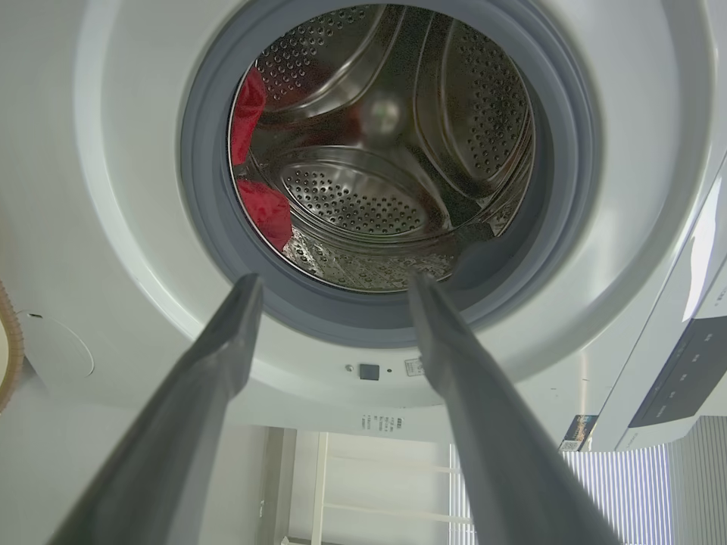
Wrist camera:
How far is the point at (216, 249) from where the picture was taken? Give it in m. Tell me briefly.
That's 0.367 m.
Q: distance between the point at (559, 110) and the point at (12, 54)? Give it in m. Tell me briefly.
Estimated: 0.425 m.
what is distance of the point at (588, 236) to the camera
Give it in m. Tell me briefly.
About 0.330 m.
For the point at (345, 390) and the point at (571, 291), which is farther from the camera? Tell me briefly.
The point at (345, 390) is deeper.
